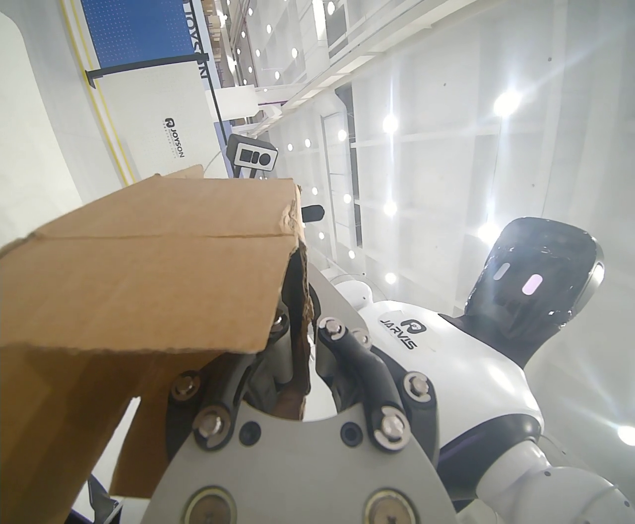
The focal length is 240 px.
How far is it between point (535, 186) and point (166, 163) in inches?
182.39

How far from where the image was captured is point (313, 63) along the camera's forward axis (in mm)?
4771

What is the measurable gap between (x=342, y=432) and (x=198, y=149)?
3125 mm

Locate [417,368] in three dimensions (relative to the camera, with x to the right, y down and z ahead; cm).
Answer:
(14.5, 12.9, 29.5)

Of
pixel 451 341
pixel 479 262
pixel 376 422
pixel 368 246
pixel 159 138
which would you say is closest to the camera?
pixel 376 422

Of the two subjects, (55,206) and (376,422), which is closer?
(376,422)

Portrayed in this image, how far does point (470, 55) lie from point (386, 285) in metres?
4.435

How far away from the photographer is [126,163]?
2480mm

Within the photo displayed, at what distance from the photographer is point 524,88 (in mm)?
2675

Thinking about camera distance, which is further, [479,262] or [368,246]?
[368,246]

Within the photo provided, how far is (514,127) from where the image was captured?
2924 mm

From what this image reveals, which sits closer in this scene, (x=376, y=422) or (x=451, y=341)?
(x=376, y=422)

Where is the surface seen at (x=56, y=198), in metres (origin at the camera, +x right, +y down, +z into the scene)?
(-0.487, -0.135, 0.434)

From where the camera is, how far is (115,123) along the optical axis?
231.2 centimetres

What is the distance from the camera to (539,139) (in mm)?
2742

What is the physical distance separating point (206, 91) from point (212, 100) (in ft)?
0.335

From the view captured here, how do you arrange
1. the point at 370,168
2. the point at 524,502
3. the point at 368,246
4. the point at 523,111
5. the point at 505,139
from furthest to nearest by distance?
the point at 368,246
the point at 370,168
the point at 505,139
the point at 523,111
the point at 524,502

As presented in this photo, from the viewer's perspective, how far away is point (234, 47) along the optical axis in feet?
18.379

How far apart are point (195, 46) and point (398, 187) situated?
13.193 feet

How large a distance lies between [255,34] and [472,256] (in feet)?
22.760

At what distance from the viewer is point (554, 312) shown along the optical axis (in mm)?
346

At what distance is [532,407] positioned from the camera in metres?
0.275

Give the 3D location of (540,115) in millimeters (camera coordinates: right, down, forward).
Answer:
(2921, -1862, 2644)
